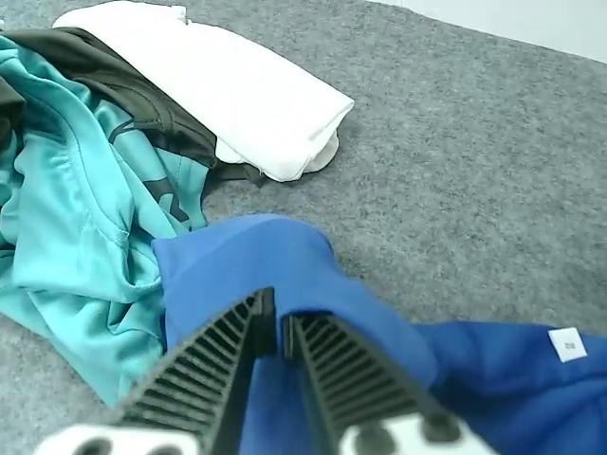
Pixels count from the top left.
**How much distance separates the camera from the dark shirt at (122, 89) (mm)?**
267mm

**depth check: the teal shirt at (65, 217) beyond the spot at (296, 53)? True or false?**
false

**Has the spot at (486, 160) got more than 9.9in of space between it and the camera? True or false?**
true

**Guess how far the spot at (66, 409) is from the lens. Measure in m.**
0.218m

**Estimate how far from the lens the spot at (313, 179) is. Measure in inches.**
11.7in

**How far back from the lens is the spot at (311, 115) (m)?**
0.272m

